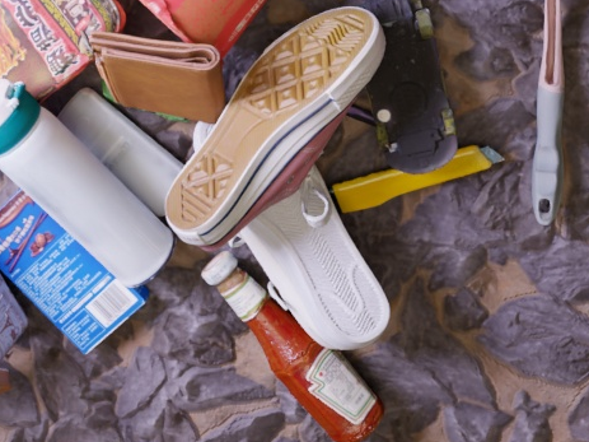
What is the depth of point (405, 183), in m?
1.02
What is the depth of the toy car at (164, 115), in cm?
104.6
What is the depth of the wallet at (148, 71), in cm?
96.0
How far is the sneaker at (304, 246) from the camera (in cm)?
103.5
